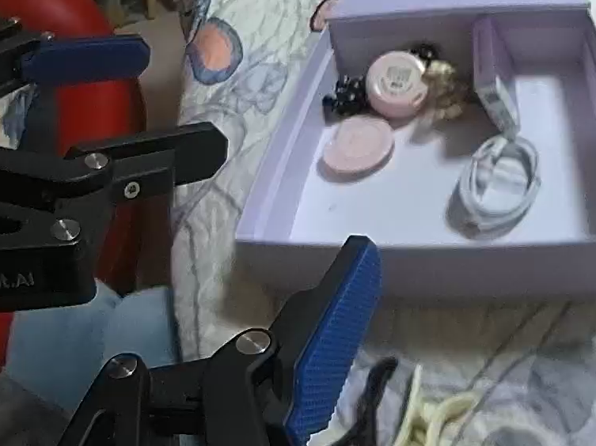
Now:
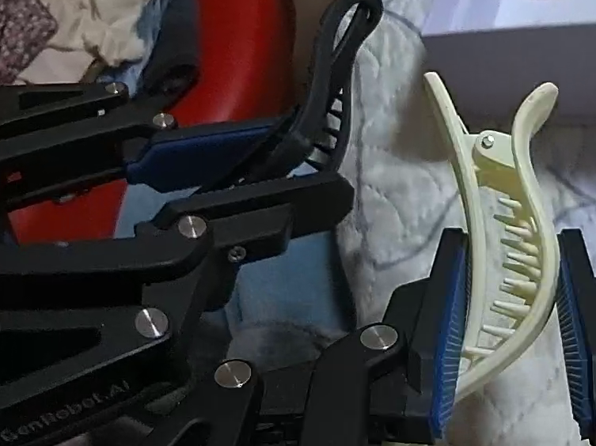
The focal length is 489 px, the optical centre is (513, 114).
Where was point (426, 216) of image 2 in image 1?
hidden
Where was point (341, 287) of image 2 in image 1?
hidden
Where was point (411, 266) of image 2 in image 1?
hidden
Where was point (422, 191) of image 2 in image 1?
hidden
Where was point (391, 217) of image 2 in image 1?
hidden
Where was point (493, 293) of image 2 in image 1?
out of view
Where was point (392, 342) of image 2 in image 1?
on the gripper
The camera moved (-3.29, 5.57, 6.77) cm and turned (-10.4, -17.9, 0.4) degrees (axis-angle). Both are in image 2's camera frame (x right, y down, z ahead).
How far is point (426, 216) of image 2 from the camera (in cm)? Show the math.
In image 1: hidden, so can't triangulate
Estimated depth: about 20.7 cm
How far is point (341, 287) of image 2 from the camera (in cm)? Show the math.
In image 1: hidden, so can't triangulate
Estimated depth: about 23.9 cm
